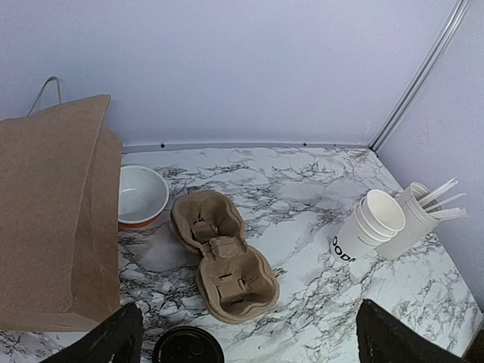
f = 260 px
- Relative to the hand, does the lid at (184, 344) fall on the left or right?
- Left.
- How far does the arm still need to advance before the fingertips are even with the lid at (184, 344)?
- 4.2 inches.
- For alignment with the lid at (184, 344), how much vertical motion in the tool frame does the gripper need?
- Down 8.4 inches.
